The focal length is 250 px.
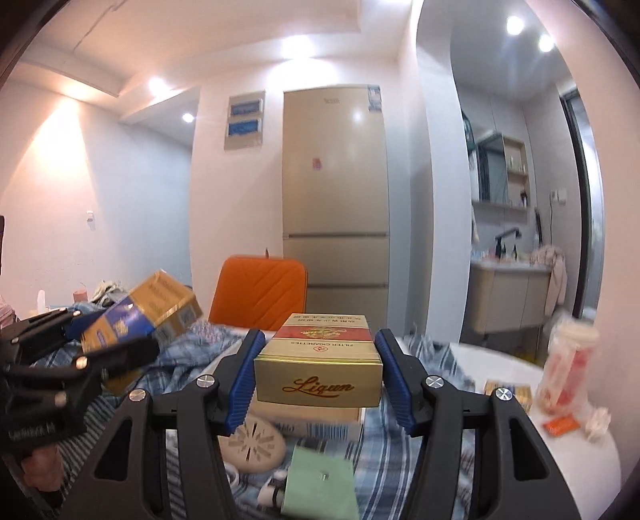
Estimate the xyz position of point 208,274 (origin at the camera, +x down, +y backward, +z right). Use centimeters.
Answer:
(3.8, -183.5, -89.8)

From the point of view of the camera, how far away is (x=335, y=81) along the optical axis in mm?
1507

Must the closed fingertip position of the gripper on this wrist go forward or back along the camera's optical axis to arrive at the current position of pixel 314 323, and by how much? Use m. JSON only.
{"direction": "forward", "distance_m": 0.019}

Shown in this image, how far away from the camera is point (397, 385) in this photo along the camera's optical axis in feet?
0.255

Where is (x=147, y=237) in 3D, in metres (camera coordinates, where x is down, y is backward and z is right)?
(-0.409, -2.524, -2.167)

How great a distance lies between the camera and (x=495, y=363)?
391mm

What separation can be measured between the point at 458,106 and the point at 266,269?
1.428 metres

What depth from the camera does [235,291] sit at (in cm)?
74.7

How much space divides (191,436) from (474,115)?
2.302 metres

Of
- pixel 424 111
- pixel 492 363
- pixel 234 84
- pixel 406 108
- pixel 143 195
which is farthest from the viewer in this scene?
pixel 143 195

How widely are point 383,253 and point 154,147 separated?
3.163m

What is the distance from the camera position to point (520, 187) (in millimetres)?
1437

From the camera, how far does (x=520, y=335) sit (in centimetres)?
157.4

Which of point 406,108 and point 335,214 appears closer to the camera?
point 335,214

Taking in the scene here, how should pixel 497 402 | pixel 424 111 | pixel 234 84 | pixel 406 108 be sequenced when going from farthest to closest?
pixel 234 84 → pixel 406 108 → pixel 424 111 → pixel 497 402

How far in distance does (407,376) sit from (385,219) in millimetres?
1141

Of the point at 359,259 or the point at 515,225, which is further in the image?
the point at 515,225

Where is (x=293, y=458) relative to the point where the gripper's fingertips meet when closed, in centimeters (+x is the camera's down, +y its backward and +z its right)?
(16.3, -7.3, -2.9)

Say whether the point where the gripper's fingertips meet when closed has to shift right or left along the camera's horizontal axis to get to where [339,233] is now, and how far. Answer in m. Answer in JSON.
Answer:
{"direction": "right", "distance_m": 0.095}

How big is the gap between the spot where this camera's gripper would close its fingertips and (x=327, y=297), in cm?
110.4

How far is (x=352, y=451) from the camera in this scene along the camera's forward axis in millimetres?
233

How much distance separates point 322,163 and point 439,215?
67.0 centimetres

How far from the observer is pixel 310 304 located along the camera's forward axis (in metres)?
1.244

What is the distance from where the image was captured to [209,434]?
5.1 cm

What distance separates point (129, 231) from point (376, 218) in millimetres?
2740

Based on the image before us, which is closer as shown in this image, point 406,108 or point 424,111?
point 424,111

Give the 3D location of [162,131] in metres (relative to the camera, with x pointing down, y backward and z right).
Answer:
(-1.831, -2.354, -2.078)
